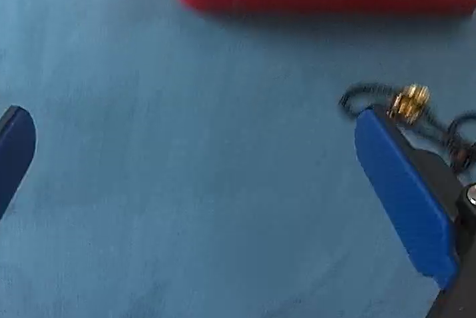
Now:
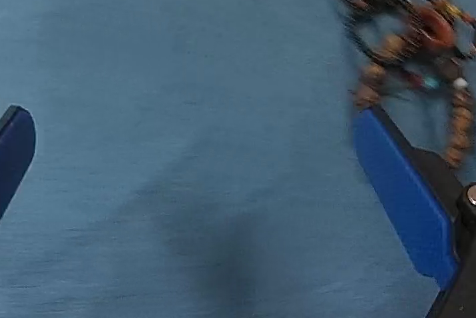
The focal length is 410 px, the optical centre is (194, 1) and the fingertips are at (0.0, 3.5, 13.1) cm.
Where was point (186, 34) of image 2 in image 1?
[336, 177]
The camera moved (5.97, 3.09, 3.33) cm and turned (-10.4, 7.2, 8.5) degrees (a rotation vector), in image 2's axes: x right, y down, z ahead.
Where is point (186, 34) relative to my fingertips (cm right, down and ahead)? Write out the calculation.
In image 1: (336, 177)
Lens distortion: too large to triangulate
Depth ≈ 17.7 cm
Right of the camera = (x − centre x) × depth ÷ focal length = (186 − 194) × 17.7 ÷ 410 = -0.3 cm
Down from the camera = (y − centre y) × depth ÷ focal length = (34 − 1) × 17.7 ÷ 410 = 1.4 cm
From the fingertips = (right, down, depth) − fingertips = (-0.3, 1.4, 17.7) − (0.0, 3.5, 13.1) = (-0.3, -2.1, 4.6) cm
Between the fingers? no
